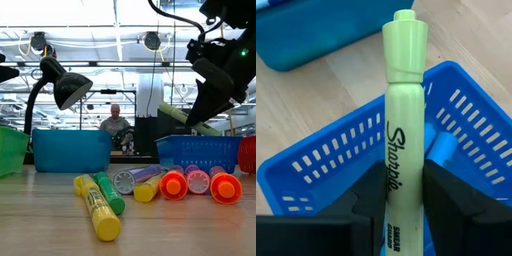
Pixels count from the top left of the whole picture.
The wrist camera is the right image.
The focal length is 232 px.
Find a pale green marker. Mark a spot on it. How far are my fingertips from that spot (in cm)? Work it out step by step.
Where the fingertips would meet: pixel (400, 168), depth ≈ 10.9 cm
Pale green marker: pixel (404, 107), depth ≈ 9.3 cm
Ahead = object depth − fingertip depth = 9.3 − 10.9 = -1.6 cm
Right of the fingertips ≈ 0.0 cm
Down from the fingertips ≈ -2.7 cm
Straight-line distance = √(ahead² + right² + down²) = √((-1.6)² + 0.0² + (-2.7)²) = 3.1 cm
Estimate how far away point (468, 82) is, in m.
0.17
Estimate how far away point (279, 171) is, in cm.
14.0
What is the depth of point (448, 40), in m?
0.26
